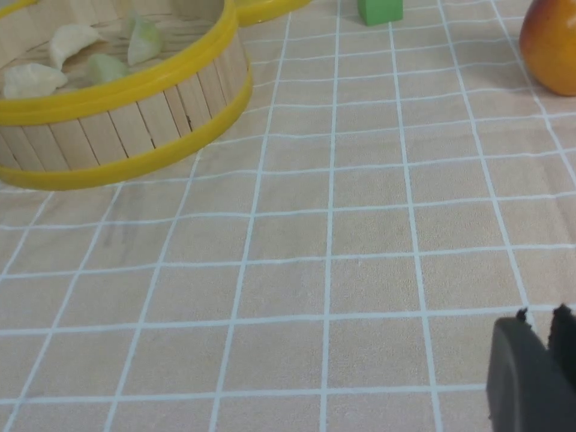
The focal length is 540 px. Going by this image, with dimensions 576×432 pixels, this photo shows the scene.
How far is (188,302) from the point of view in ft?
0.980

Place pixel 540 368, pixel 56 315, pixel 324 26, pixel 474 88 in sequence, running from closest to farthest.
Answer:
pixel 540 368, pixel 56 315, pixel 474 88, pixel 324 26

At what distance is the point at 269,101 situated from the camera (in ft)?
1.454

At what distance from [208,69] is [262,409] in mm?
242

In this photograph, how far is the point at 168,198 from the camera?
0.370m

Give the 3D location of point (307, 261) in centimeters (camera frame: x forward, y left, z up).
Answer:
(30.6, -1.1, -2.6)

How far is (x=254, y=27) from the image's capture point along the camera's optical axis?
0.551m

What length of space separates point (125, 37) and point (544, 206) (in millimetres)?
385

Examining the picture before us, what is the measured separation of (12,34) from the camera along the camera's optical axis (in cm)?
48.7

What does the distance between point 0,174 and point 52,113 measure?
0.294ft

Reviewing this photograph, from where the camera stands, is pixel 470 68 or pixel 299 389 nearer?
pixel 299 389

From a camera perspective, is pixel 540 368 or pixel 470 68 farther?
pixel 470 68

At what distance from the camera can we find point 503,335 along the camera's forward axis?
9.7 centimetres

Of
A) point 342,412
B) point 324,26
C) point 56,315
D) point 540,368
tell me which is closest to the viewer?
point 540,368

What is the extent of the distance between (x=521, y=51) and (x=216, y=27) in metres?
0.220

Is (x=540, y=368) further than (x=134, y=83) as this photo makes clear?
No

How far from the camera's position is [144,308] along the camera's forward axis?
0.990 feet

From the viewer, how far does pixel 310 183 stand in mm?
358

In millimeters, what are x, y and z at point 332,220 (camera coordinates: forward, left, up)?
(328, -27, -3)

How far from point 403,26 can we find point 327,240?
280 mm

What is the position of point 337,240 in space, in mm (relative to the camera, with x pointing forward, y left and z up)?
(314, -29, -14)

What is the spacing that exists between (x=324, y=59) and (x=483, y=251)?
25.8 cm

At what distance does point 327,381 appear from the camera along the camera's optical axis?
0.248 m
